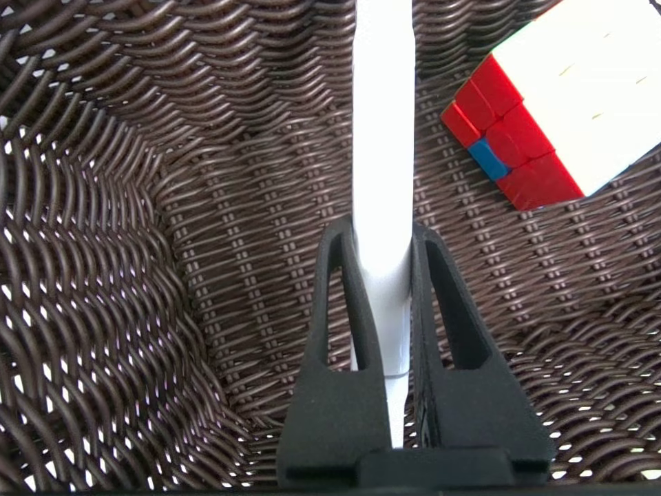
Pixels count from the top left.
Looking at this photo, what's the depth of the white marker seen at x=383, y=138?
Answer:
11.0 centimetres.
What's the depth of the spot at x=91, y=467 in this frame?
Answer:
12.7 centimetres.
Looking at this photo, what's the depth of the spot at x=25, y=66?
Answer:
12.8 centimetres.
Where along the depth axis is the spot at x=651, y=446, counting from the camera?
Answer:
12.7 centimetres.
The spot at x=571, y=315 or the spot at x=432, y=395: which one is nearer the camera?
Answer:
The spot at x=432, y=395.
What's the camera's distance to the spot at x=41, y=324?
Answer:
12.6 centimetres.
